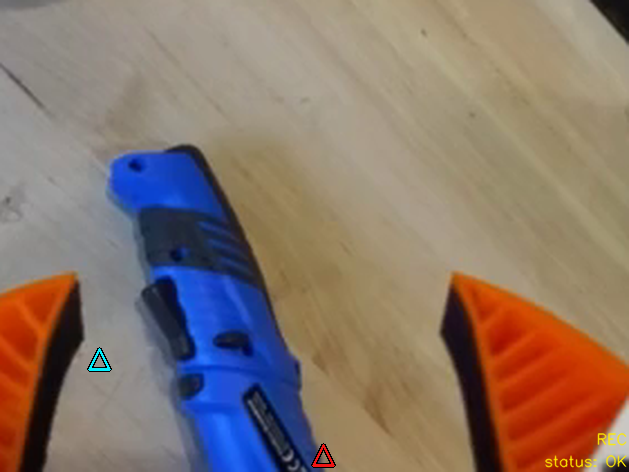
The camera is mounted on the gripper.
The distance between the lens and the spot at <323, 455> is 15 inches.
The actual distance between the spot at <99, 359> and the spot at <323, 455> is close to 4 inches.
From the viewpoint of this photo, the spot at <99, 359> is 13 inches away.
